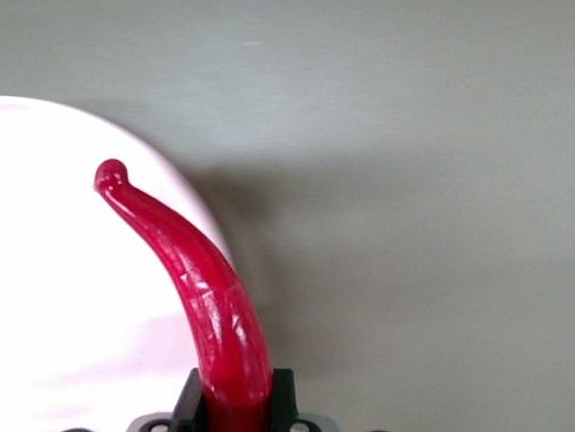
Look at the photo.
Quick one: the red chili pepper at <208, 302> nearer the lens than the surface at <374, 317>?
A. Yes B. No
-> A
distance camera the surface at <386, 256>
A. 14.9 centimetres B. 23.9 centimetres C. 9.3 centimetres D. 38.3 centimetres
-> B
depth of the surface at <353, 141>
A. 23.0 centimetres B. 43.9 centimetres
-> A
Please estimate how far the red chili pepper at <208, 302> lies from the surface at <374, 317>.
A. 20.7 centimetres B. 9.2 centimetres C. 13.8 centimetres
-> C
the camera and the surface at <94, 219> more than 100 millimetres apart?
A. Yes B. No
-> A
